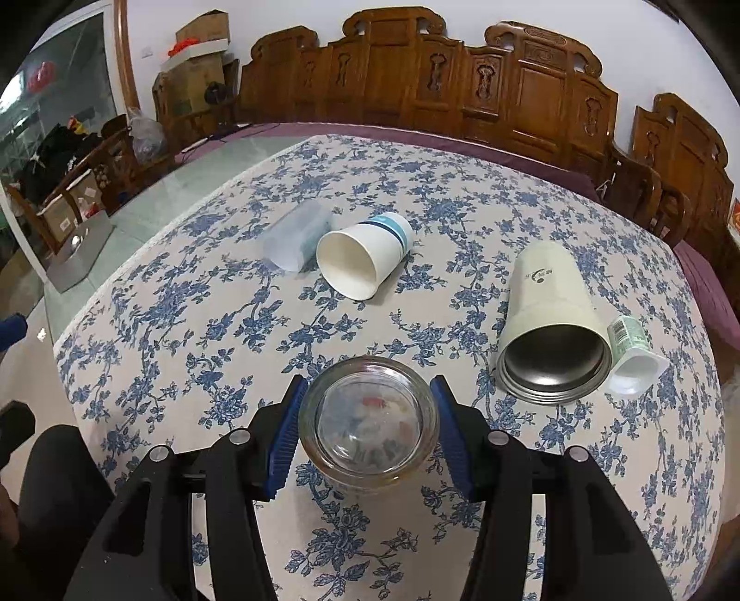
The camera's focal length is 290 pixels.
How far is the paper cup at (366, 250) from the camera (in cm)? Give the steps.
Physical size: about 6.3 cm
Endpoints: (357, 222), (379, 287)
Apparent size = sqrt((379 - 357)^2 + (287 - 222)^2) = 69 px
Depth = focal length * physical size / apparent size = 290 * 6.3 / 69 = 26.5 cm
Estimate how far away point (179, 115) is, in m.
1.166
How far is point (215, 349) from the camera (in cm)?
24.3
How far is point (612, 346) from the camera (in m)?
0.197
